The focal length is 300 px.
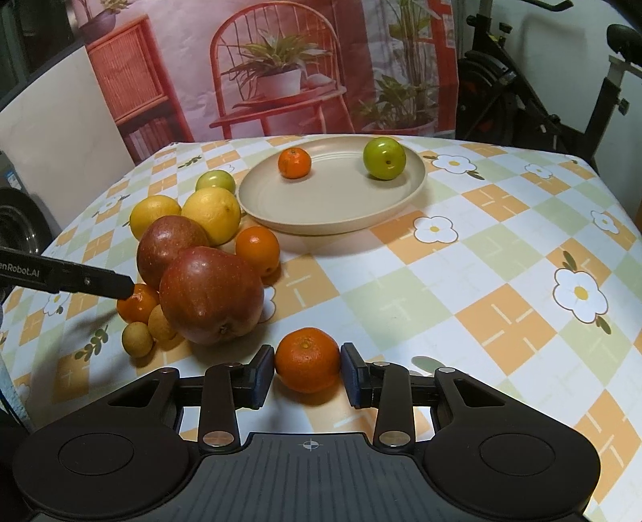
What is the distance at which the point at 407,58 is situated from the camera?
0.823 meters

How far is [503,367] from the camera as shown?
0.146 m

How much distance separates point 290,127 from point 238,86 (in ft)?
0.757

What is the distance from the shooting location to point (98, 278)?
17.7 cm

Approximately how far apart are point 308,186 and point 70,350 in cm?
31.4

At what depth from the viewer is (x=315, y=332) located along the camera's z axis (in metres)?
0.144

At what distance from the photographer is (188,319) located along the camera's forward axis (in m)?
0.169

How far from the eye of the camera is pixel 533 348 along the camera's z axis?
0.484 feet

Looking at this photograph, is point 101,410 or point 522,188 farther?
point 522,188

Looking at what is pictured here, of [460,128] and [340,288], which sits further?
[460,128]

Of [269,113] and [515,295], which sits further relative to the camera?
[269,113]

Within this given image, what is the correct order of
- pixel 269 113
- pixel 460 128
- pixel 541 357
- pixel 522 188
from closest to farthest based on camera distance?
pixel 541 357, pixel 522 188, pixel 269 113, pixel 460 128

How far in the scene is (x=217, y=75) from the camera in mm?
717

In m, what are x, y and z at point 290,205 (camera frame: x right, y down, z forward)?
(-0.018, -0.078, 0.304)

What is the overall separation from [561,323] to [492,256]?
0.079 meters

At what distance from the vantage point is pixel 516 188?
264 millimetres

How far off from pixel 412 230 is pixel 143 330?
23.5 centimetres

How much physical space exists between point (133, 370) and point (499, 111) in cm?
134.5

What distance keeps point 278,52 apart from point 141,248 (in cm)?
84.7

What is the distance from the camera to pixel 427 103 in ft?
3.163

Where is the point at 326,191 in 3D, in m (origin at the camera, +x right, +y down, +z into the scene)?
(0.021, -0.094, 0.308)

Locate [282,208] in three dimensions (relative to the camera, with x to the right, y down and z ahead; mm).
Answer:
(-26, -74, 302)

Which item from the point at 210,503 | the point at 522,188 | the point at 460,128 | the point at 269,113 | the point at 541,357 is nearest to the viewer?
the point at 210,503
